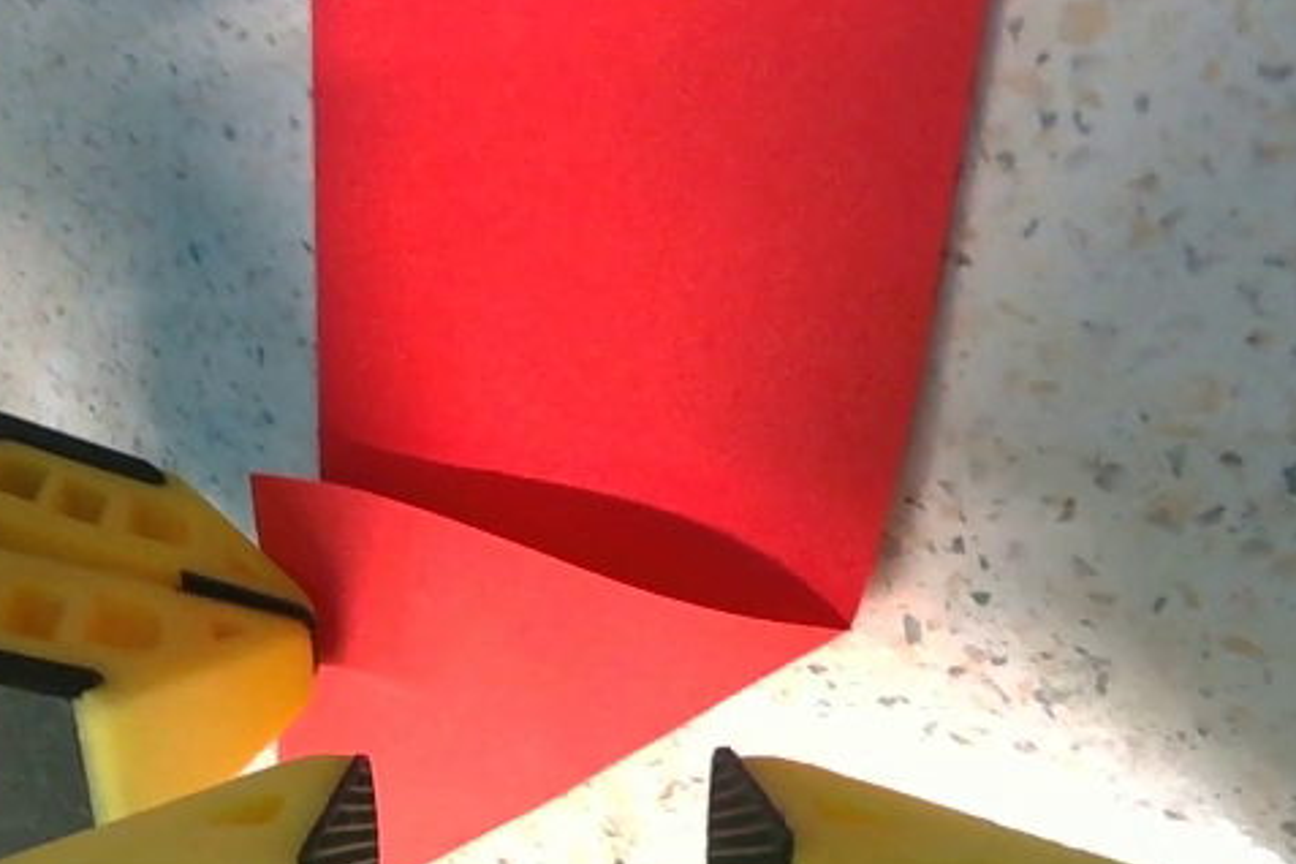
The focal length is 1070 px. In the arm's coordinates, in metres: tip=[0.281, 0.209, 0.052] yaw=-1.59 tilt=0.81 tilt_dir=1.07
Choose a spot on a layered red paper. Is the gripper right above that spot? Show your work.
Layered red paper: pixel (648, 6)
Spot straight below the gripper: (805, 671)
Error right in the picture ≈ -0.021 m
Error up in the picture ≈ 0.079 m
Picture right, in the arm's axes = (cos(yaw), sin(yaw)) = (cos(-1.59), sin(-1.59)) = (-0.019, -1.000)
Picture up, in the arm's axes = (-sin(yaw), cos(yaw)) = (1.000, -0.019)
Move = error right × picture right + error up × picture up = -0.021 × (-0.019, -1.000) + 0.079 × (1.000, -0.019) = (0.079, 0.019) m
New position = tip + move = (0.281, 0.209) + (0.079, 0.019) = (0.360, 0.228) m
Length of the move = √(0.079² + 0.019²) = 0.081 m
Lined up (within 0.02 m)? 0.081 ≥ 0.02, so no
